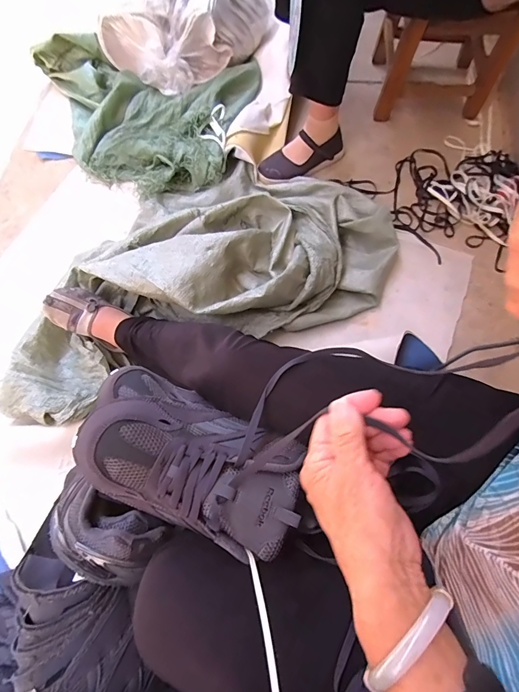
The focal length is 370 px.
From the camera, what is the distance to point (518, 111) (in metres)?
0.988

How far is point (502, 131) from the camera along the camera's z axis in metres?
1.062

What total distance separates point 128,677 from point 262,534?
0.225 m

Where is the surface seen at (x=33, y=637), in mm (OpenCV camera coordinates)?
(-241, 311, 391)

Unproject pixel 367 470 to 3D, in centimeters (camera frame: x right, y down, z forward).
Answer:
(6.7, 7.7, 22.6)

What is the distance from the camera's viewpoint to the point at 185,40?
96.6cm

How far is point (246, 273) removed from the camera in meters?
0.764

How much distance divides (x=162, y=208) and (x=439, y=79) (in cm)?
96.8

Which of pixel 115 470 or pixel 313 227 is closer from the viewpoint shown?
pixel 115 470

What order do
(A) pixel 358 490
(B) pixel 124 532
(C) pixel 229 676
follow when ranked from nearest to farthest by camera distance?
(A) pixel 358 490
(C) pixel 229 676
(B) pixel 124 532

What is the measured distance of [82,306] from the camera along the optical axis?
67.5cm

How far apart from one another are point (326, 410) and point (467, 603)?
19.9cm

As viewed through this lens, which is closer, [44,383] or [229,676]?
[229,676]

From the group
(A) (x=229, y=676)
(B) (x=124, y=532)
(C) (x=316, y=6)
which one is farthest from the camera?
(C) (x=316, y=6)

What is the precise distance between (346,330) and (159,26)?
950 mm

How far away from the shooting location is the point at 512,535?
0.955 ft

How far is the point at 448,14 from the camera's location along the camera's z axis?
754mm

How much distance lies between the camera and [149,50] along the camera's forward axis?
0.989 metres

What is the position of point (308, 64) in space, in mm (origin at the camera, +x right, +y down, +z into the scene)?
(99, -572, 744)

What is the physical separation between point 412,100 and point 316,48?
0.410m

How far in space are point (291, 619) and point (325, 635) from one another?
3.0 centimetres

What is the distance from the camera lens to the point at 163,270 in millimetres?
679

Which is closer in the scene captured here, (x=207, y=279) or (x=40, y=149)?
(x=207, y=279)
